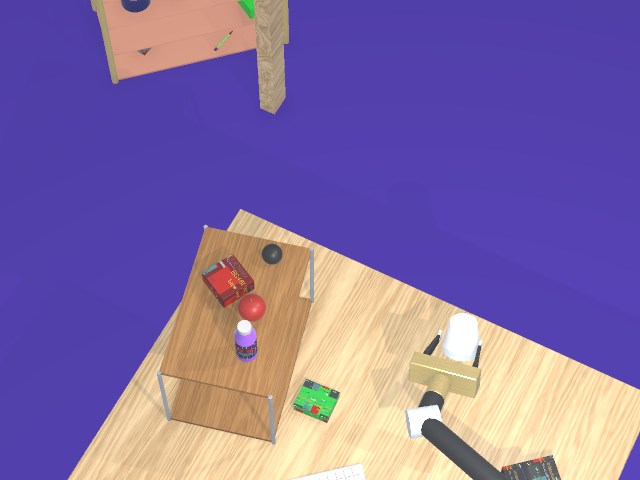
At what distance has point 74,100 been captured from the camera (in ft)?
16.141

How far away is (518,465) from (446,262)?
1.360 m

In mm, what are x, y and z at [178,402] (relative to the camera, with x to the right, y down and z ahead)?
(-329, 377, 3480)

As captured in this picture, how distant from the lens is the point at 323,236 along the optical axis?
4663 mm

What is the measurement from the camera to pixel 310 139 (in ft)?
15.888

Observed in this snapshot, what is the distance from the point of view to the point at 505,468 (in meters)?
3.325

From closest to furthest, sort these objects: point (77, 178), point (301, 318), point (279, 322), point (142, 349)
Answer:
point (279, 322), point (301, 318), point (142, 349), point (77, 178)

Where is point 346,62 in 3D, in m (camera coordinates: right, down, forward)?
(0.088, -0.592, 4.995)

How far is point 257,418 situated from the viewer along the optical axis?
3.460 m

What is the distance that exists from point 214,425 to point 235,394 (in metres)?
0.090

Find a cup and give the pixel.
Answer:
[461, 338]

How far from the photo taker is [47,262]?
15.151ft

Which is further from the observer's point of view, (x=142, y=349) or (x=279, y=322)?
(x=142, y=349)

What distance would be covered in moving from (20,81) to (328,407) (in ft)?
6.650

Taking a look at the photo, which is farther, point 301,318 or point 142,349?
point 142,349

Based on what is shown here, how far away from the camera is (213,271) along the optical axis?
3.324m

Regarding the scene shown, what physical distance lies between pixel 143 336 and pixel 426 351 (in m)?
1.428

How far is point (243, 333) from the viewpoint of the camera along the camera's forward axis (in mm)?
3155

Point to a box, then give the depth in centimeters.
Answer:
[316, 400], 346.4 centimeters
